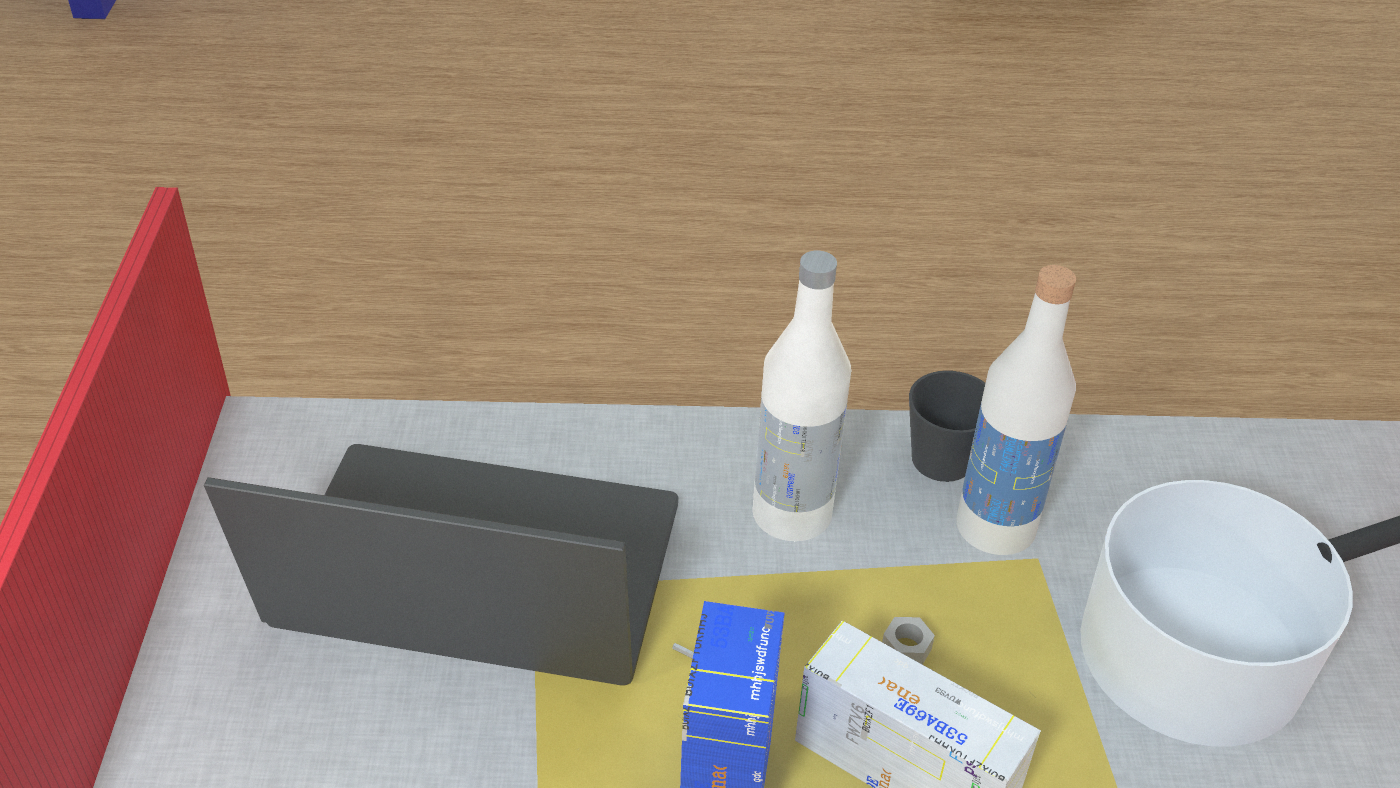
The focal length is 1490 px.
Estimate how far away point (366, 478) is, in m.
1.419
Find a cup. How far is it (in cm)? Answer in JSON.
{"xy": [947, 410], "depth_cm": 147.6}
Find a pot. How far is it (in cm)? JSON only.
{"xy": [1219, 603], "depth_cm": 134.8}
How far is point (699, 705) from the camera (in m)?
1.050
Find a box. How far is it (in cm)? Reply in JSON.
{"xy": [905, 721], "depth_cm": 112.8}
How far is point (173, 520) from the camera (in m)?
1.360
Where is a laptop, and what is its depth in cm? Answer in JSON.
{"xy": [457, 560], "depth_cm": 115.7}
